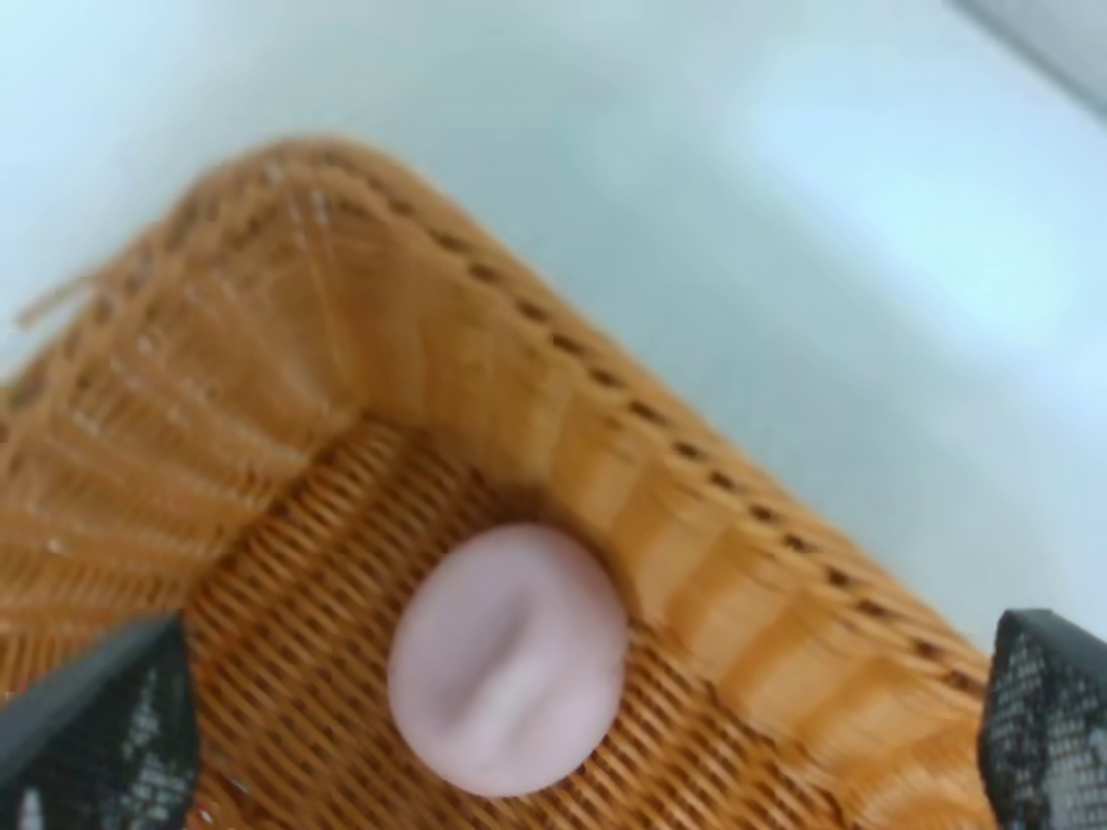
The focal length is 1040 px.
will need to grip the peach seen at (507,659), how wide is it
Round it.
My estimate is 7 centimetres.
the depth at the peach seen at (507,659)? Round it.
Roughly 27 centimetres.
